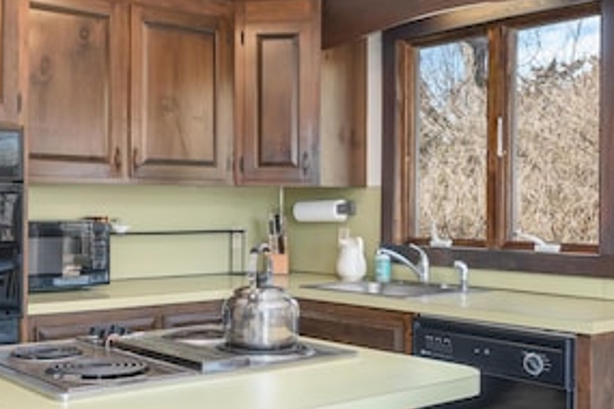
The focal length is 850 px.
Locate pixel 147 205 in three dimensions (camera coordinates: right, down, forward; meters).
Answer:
(-0.79, 0.00, 4.14)

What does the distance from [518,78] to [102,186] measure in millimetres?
1882

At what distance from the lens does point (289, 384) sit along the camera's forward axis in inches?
67.7

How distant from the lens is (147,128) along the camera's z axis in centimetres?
371

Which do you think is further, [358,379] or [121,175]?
[121,175]

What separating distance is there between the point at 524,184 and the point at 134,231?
1776 mm

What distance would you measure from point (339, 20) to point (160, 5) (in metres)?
0.83

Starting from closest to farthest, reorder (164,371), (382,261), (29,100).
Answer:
(164,371), (29,100), (382,261)

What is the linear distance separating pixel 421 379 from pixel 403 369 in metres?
0.11

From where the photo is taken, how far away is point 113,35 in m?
3.58

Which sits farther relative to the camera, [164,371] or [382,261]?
[382,261]

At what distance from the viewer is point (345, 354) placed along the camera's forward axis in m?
2.03

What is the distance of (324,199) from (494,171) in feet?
3.30

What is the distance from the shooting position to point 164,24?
3.77 m

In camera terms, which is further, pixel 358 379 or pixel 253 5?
pixel 253 5

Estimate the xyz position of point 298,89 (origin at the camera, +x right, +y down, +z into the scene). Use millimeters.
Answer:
(-49, -544, 4034)

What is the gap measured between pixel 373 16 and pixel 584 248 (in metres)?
1.31

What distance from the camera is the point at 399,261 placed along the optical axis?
399 centimetres

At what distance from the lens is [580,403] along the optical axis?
2843 millimetres

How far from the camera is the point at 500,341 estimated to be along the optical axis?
301 cm

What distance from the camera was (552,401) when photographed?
2906mm

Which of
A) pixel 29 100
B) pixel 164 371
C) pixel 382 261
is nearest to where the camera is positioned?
pixel 164 371

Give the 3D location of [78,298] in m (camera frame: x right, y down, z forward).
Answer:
(-0.89, 0.37, 3.24)
